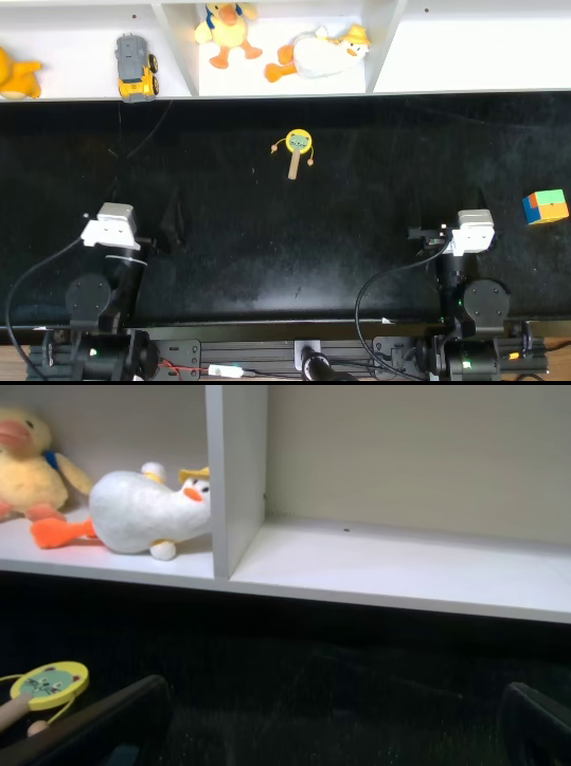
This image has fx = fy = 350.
**Question:** How far past the fingertips, in the pointing direction, is the white plush duck located at (x=147, y=510)? Roughly is fine. Use a full sentence.
**Answer:** Along where the gripper points, the separation between its tips and the white plush duck located at (x=147, y=510) is 217 millimeters.

**Question:** For the next grasp on the yellow rattle drum located at (x=42, y=684), shift left or shift right? Use a full sentence.
**Answer:** Relative to the end effector, the yellow rattle drum located at (x=42, y=684) falls on the left.

**Question:** Compute the distance along the gripper's forward axis from the finger tips to the yellow rattle drum located at (x=42, y=684). Roughly is fine. Use a full sentence.
**Answer:** In the pointing direction, the distance still to close between the jaws and the yellow rattle drum located at (x=42, y=684) is 128 millimeters.

